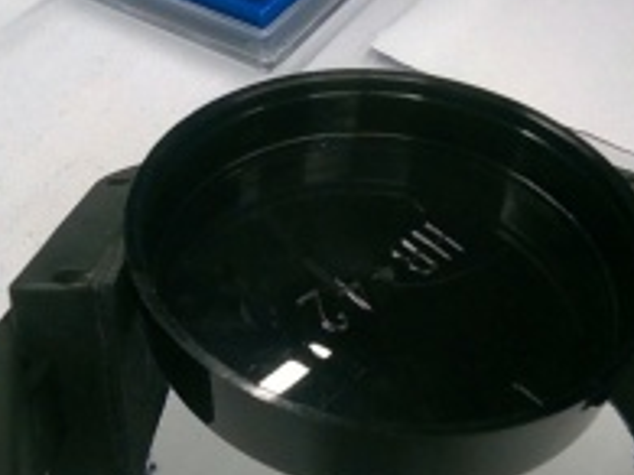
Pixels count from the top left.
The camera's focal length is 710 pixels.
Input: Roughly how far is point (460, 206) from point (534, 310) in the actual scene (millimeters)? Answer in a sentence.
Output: Going straight from point (460, 206) to point (534, 310) covers 21 mm.
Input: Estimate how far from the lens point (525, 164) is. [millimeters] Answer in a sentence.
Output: Relative to the camera, point (525, 164) sits at a depth of 109 mm.
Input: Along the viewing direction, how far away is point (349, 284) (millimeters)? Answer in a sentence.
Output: The scene depth at point (349, 284) is 102 mm.
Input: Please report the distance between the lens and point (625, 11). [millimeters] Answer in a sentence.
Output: Point (625, 11) appears at a camera distance of 208 mm.
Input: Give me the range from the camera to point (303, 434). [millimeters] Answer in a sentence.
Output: The photo places point (303, 434) at a depth of 71 mm.
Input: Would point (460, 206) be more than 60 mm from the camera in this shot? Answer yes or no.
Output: yes
